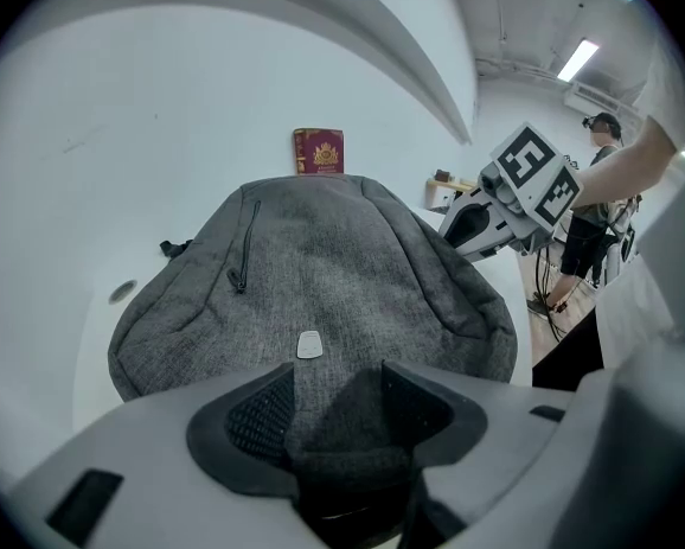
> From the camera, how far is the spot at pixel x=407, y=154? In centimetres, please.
Roughly 104.9 cm.
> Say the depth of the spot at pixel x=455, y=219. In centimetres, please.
Estimated at 21.6 cm.
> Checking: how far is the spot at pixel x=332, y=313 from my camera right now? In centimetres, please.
Depth: 14.1 cm.
